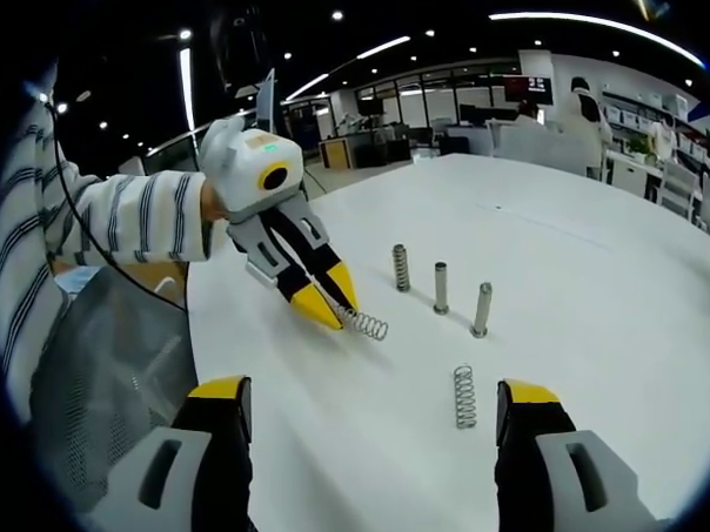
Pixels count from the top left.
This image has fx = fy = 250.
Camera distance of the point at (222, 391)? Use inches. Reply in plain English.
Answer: In camera coordinates, the point at (222, 391) has a depth of 3 in.
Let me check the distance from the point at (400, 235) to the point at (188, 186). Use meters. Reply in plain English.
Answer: Taking depth into account, the point at (400, 235) and the point at (188, 186) are 0.33 m apart.
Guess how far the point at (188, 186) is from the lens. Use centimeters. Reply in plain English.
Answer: The point at (188, 186) has a depth from the camera of 22 cm.
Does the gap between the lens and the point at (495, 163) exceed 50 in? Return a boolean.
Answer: False
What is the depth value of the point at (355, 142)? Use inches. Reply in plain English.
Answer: The point at (355, 142) lies at roughly 179 in from the camera.
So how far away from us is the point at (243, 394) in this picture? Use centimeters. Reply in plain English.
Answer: Relative to the camera, the point at (243, 394) sits at a depth of 9 cm.
